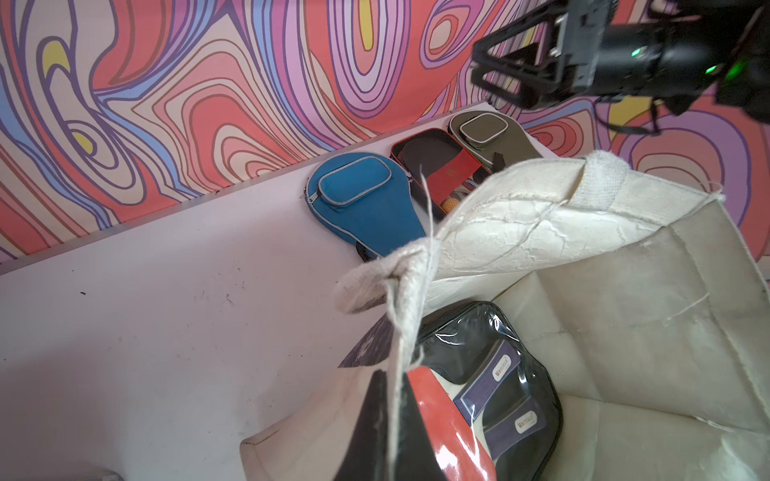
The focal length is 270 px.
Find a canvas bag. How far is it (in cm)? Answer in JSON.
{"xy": [608, 257], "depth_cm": 23.8}
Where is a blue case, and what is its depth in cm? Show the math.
Pixel: (357, 191)
Endpoints: (323, 224), (408, 181)
Span in the image = √((408 - 323)² + (224 - 181)²) = 95 px
Actual span ≈ 18.7 cm
Distance from the camera = focal length · actual span / span in the image = 270 · 18.7 / 95 = 53.1 cm
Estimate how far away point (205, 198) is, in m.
0.528
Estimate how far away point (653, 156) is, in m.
0.609
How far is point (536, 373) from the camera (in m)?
0.320
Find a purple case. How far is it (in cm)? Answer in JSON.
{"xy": [501, 363], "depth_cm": 30.4}
